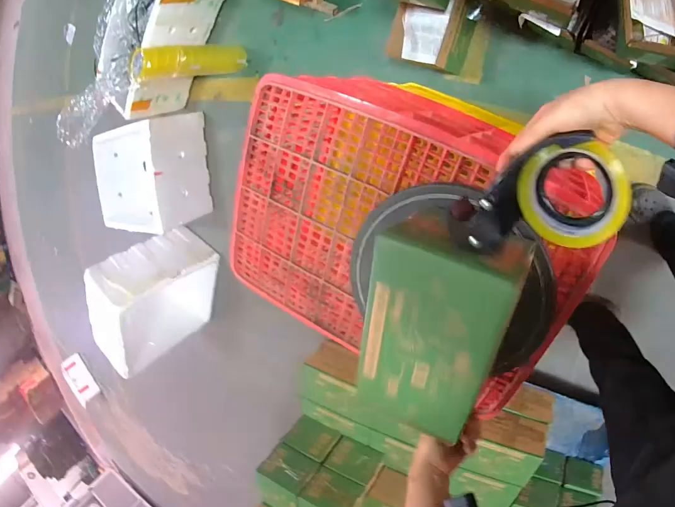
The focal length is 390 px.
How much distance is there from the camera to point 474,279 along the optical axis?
0.327 m

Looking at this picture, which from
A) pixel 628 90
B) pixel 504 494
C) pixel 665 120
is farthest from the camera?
pixel 504 494

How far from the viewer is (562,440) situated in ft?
3.512

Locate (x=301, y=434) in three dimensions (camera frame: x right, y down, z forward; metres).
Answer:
(-0.129, 0.542, 1.087)

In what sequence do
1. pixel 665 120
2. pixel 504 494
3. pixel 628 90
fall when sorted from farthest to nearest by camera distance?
pixel 504 494 → pixel 628 90 → pixel 665 120

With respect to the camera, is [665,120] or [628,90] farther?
[628,90]

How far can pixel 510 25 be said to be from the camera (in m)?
0.796

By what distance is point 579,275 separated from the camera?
0.411 meters

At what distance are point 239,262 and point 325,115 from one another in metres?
0.341

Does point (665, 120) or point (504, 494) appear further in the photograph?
point (504, 494)

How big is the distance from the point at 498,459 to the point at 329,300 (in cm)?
62.7

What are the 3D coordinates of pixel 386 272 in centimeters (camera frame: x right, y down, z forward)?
(4.8, 1.9, 37.7)

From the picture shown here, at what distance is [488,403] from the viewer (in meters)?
0.546

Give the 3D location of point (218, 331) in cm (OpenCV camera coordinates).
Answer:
(-65.5, 40.2, 199.3)

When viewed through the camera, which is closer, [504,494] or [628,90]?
[628,90]

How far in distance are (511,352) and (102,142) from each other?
7.076 ft

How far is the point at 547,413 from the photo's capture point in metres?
0.883

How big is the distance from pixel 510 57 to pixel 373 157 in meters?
0.688

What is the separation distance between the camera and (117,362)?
149.9 cm

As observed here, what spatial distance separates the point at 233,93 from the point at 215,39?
26.3cm

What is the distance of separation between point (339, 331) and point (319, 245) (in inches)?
6.26

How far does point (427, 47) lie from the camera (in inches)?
34.41

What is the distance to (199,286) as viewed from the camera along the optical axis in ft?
5.524
